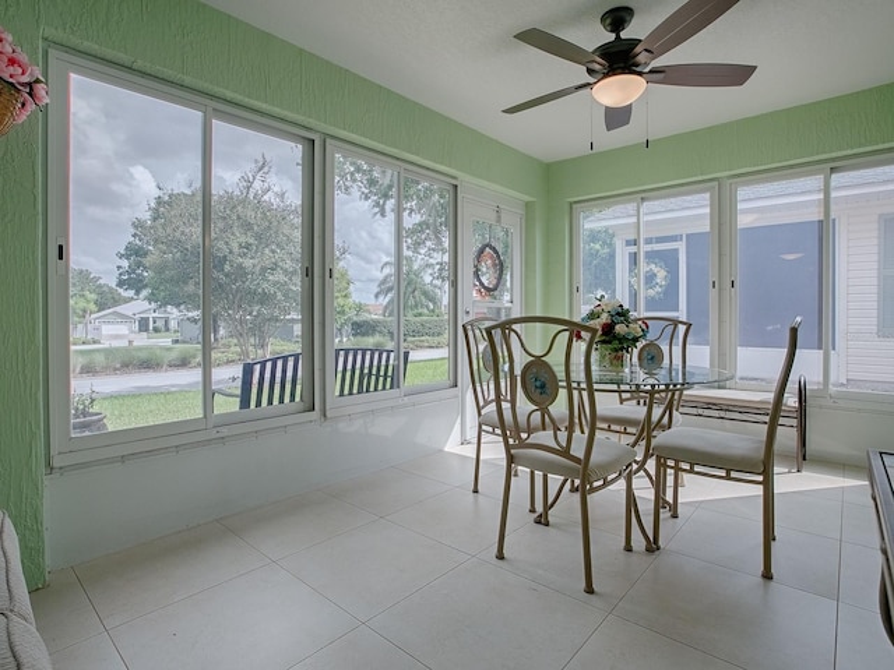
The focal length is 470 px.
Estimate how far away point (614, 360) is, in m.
2.605
